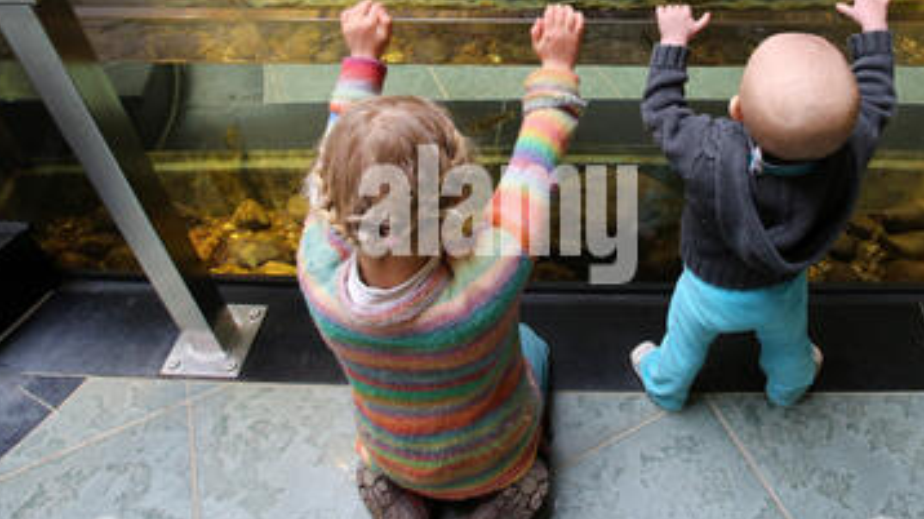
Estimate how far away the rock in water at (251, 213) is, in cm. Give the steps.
Edge pixels: (230, 217), (271, 217)
Physical span ≈ 14.0 cm
Span in pixels = 271 - 230 = 41 px
Focal length ≈ 620 px
Depth = focal length · physical span / span in pixels = 620 · 14.0 / 41 = 211.7 cm
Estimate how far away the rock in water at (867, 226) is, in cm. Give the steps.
Edge pixels: (846, 230), (884, 230)
Physical span ≈ 12.8 cm
Span in pixels = 884 - 846 = 38 px
Depth = focal length · physical span / span in pixels = 620 · 12.8 / 38 = 208.8 cm
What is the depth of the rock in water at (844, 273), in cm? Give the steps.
Edge pixels: (822, 271), (865, 273)
Physical span ≈ 14.3 cm
Span in pixels = √((865 - 822)² + (273 - 271)²) = 43 px
Depth = focal length · physical span / span in pixels = 620 · 14.3 / 43 = 206.2 cm
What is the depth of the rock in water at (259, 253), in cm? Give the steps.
Edge pixels: (225, 250), (292, 250)
Physical span ≈ 23.9 cm
Span in pixels = 292 - 225 = 67 px
Depth = focal length · physical span / span in pixels = 620 · 23.9 / 67 = 221.2 cm
